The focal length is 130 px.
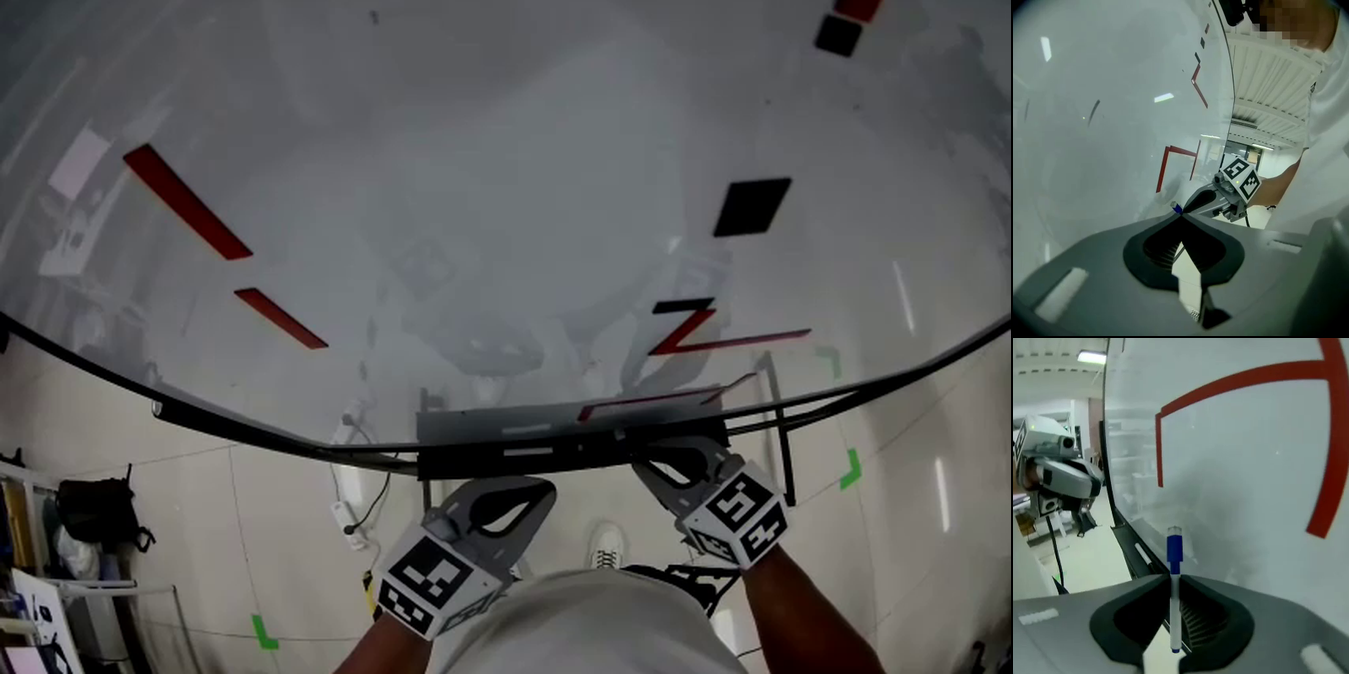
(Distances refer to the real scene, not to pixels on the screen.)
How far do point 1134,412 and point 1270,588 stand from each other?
24.7cm

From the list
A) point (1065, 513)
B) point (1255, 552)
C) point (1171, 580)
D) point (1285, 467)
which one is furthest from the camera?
point (1065, 513)

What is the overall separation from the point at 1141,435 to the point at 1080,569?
5.030ft

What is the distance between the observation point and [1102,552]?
1.29 m

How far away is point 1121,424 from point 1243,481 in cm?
25.2

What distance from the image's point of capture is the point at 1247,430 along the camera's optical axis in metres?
0.06

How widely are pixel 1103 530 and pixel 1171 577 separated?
6.302ft

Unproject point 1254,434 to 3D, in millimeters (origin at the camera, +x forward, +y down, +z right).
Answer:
(57, -38, 39)

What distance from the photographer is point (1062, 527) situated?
4.648ft

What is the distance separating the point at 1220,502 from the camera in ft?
0.28

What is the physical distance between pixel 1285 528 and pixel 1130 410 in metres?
0.24

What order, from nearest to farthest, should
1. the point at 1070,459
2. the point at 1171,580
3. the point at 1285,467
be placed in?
the point at 1285,467 → the point at 1171,580 → the point at 1070,459

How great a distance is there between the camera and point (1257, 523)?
0.07 metres

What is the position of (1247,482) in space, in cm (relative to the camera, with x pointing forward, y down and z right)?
(6.9, -1.3, 3.8)

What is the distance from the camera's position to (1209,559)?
0.362ft

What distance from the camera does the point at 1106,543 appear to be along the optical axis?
142.3 centimetres

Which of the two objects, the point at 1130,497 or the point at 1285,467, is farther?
the point at 1130,497

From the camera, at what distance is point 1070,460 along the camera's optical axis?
15.6 centimetres

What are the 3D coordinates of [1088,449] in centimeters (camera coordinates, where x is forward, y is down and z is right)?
(377.0, -209.4, -331.3)

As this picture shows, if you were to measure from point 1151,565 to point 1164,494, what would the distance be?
5.29 inches

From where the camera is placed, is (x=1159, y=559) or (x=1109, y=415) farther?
(x=1109, y=415)

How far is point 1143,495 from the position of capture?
0.646 ft

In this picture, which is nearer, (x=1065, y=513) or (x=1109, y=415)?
(x=1109, y=415)
